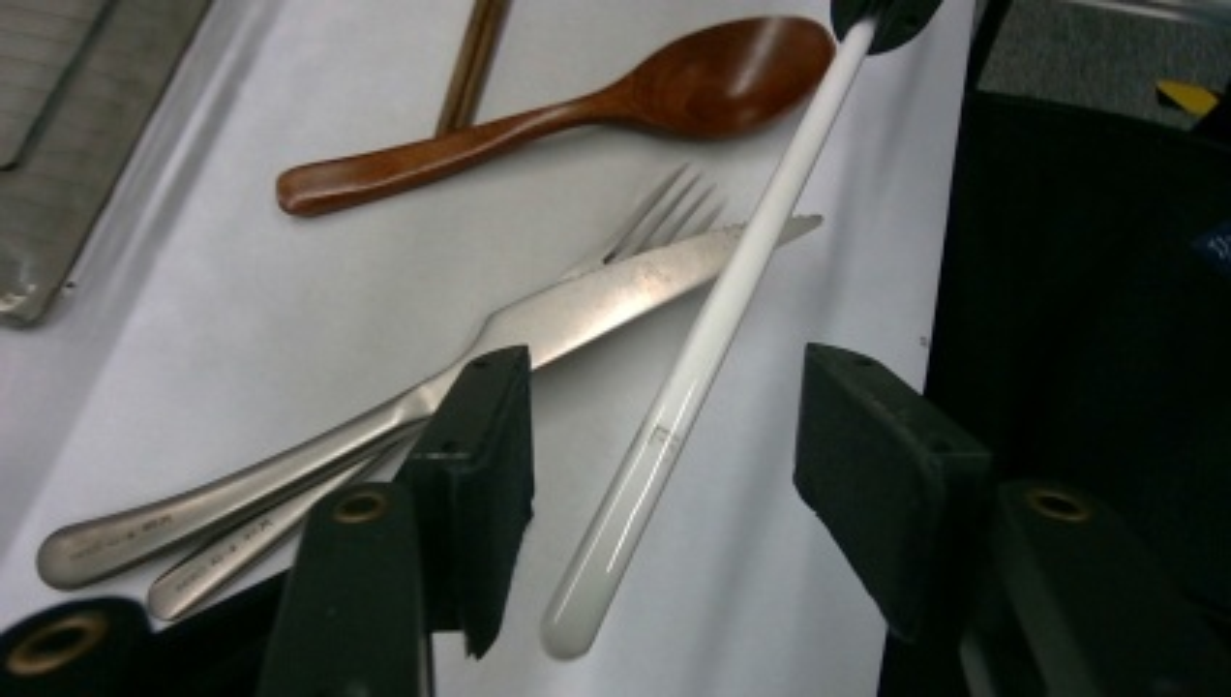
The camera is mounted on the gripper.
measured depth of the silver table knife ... 175 mm
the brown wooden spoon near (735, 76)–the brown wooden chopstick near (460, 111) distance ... 91 mm
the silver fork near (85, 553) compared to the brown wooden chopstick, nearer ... the silver fork
